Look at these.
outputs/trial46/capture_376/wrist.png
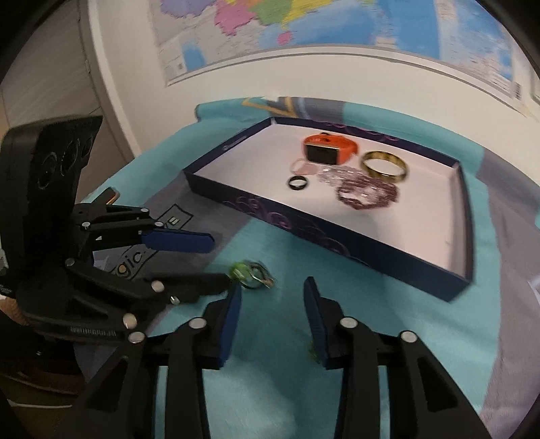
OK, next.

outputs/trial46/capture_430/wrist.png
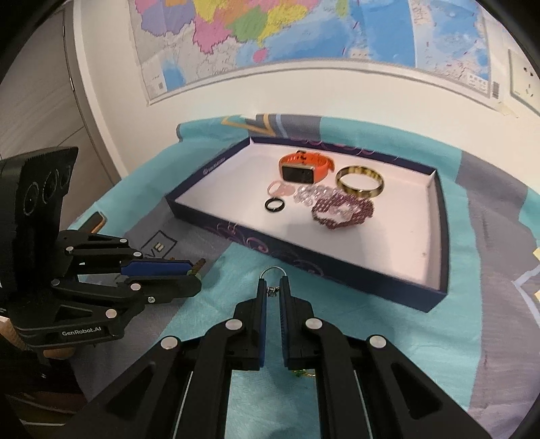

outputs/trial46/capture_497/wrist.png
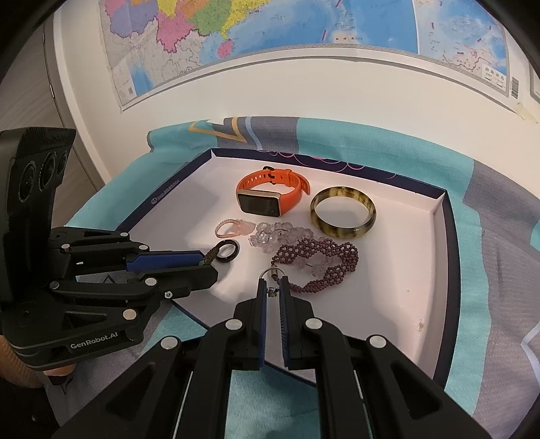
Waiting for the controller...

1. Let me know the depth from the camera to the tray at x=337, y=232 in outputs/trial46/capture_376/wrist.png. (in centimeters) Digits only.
13.6
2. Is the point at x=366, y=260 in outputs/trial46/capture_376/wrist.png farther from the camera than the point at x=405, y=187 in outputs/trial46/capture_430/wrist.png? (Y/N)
N.
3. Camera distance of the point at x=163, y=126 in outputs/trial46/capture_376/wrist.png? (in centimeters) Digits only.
73.8
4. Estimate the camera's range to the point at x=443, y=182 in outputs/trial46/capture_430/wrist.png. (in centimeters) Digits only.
21.7
